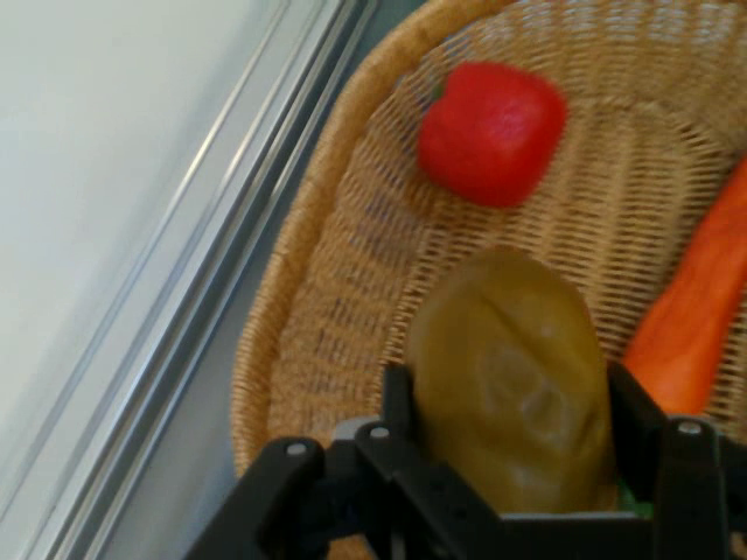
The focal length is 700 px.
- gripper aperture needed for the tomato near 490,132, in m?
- 0.065 meters or so.
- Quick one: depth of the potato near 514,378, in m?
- Estimated at 0.154 meters.
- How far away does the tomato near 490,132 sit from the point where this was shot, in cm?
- 33.4 centimeters.
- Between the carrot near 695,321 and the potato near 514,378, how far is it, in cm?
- Approximately 18.7 centimeters.
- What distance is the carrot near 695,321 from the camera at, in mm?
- That's 307 millimeters.
